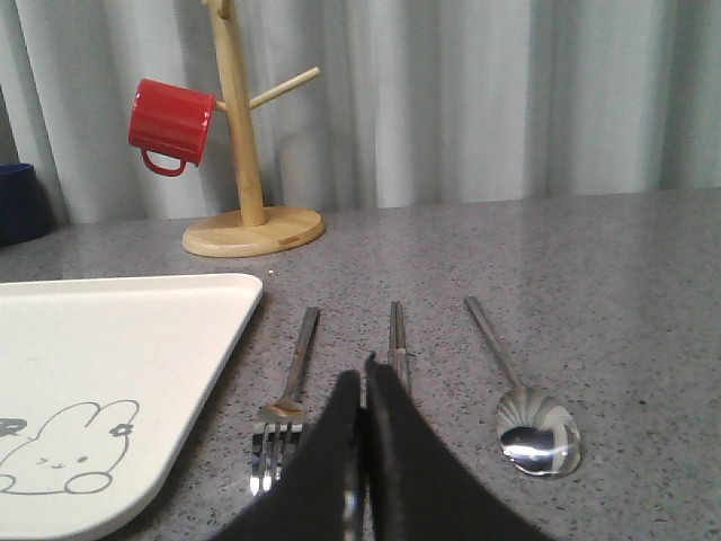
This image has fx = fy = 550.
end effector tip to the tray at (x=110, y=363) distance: 0.287 m.
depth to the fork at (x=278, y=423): 0.257 m.
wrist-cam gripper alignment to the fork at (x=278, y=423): Left 0.040 m / down 0.091 m.
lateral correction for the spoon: Right.
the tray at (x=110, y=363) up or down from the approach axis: Down.
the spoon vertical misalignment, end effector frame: Down 0.093 m.
